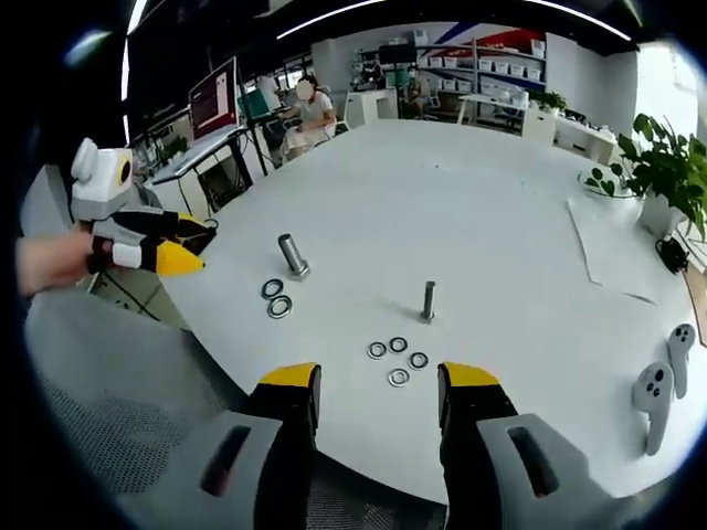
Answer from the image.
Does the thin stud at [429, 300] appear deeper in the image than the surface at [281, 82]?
No
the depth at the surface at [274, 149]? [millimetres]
2856 mm, roughly.
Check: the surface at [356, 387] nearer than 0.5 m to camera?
Yes
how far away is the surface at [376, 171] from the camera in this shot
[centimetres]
Maybe 55 cm.
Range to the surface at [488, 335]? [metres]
Somewhere near 0.22 m.
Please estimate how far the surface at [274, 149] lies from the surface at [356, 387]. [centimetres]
About 345 cm.
